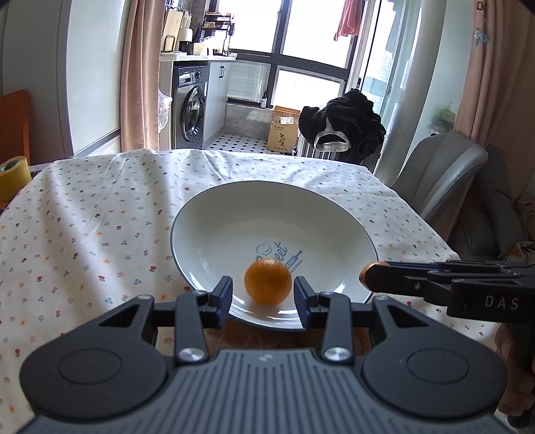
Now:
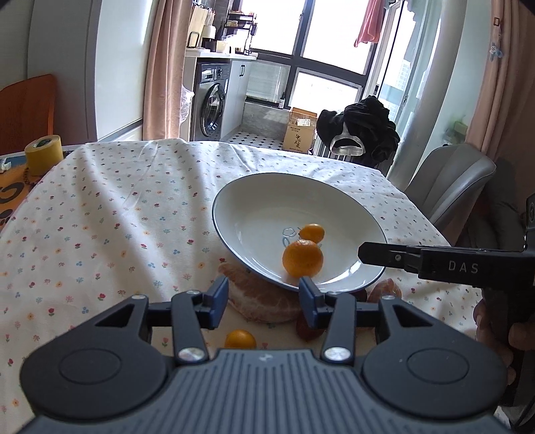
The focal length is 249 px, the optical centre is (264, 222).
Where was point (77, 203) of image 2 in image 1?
[40, 230]
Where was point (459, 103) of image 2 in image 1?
[445, 91]
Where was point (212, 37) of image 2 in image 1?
[190, 40]
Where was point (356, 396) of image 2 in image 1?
on the gripper
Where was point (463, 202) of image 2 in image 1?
[456, 193]
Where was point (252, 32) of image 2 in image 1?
[230, 32]
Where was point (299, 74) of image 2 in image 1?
[280, 72]
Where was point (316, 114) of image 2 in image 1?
[299, 111]
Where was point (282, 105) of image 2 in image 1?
[264, 104]
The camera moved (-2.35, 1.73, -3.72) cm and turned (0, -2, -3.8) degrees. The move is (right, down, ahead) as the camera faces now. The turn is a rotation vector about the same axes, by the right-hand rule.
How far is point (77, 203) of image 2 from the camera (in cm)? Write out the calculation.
In image 1: (40, 230)
Lens distortion: too large to triangulate
Estimated depth ~ 26.9 cm
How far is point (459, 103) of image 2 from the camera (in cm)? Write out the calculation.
In image 1: (445, 91)
Lens distortion: too large to triangulate
Estimated depth ~ 90.4 cm
